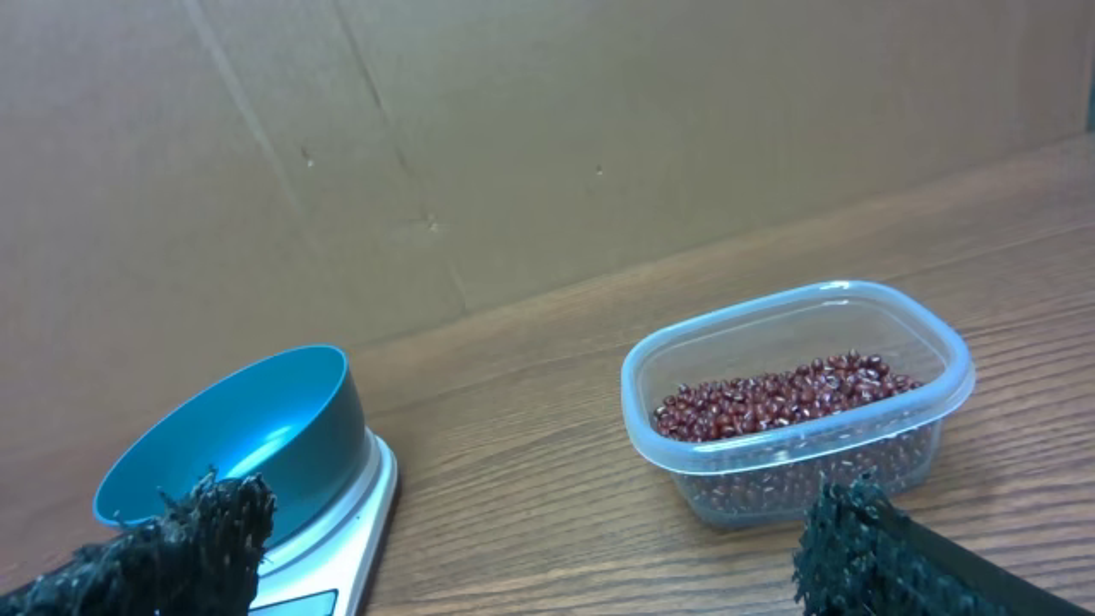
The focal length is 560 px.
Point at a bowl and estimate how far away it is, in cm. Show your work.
Position in the image: (746, 478)
Edges: (633, 443), (970, 359)
Apparent size = √((970 − 633)² + (443 − 359)²) = 347 px
Actual size ≈ 15.1 cm
Depth = focal length × actual size / apparent size = 560 × 15.1 / 347 = 24.4 cm
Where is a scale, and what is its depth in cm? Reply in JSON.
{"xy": [317, 567], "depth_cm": 33.7}
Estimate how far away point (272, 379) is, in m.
0.440
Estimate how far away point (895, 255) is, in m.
0.468
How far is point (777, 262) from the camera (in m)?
0.523
